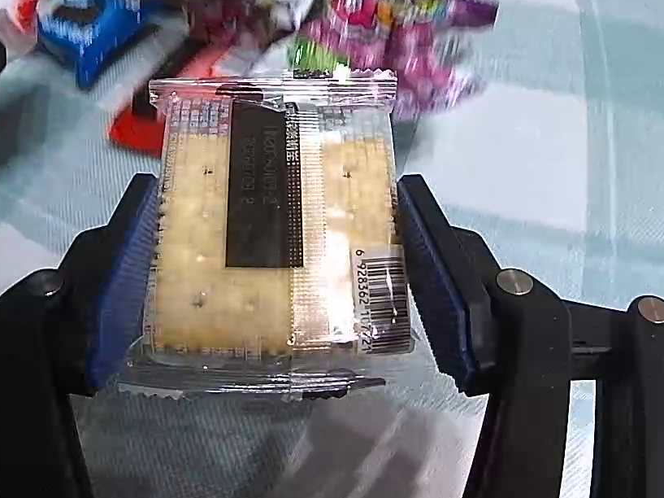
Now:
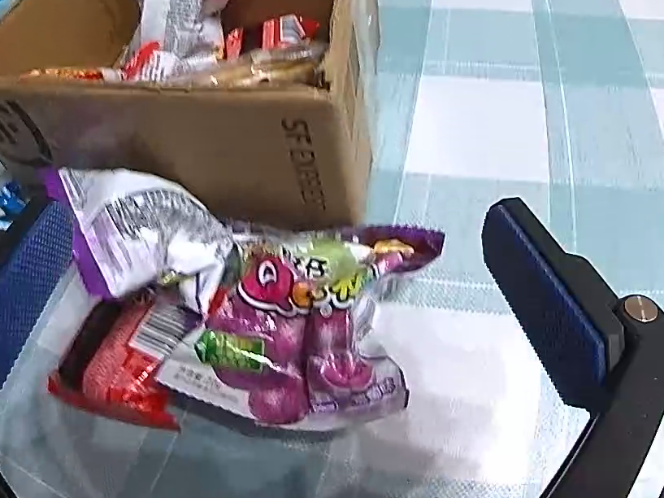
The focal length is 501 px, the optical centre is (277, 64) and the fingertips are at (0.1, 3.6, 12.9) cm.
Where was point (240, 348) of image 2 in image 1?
[327, 56]
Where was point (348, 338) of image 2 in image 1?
[429, 40]
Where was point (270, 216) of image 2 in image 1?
out of view
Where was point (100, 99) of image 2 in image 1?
out of view
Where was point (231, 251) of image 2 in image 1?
out of view
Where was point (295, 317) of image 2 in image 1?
[378, 35]
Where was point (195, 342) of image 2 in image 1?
[287, 48]
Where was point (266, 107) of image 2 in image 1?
out of view
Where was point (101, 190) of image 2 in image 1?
out of view
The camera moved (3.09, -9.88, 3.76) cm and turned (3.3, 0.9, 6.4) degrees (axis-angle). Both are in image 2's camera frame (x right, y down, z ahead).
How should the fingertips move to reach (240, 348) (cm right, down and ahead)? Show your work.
Same point in image 1: (327, 56)
Lens distortion: too large to triangulate
Depth ≈ 16.3 cm
Right of the camera ≈ -1.4 cm
Down from the camera ≈ 10.5 cm
Offset = (right, down, depth) − fingertips = (-1.4, 10.5, 16.3) − (0.1, 3.6, 12.9) = (-1.5, 6.9, 3.4) cm
Between the fingers? no
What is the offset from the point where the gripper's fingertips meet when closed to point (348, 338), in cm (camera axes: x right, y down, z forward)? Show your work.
Same point in image 1: (429, 40)
Lens distortion: too large to triangulate
Depth ≈ 15.2 cm
Right of the camera ≈ 2.4 cm
Down from the camera ≈ 9.4 cm
Offset = (right, down, depth) − fingertips = (2.4, 9.4, 15.2) − (0.1, 3.6, 12.9) = (2.3, 5.8, 2.3) cm
Between the fingers? no
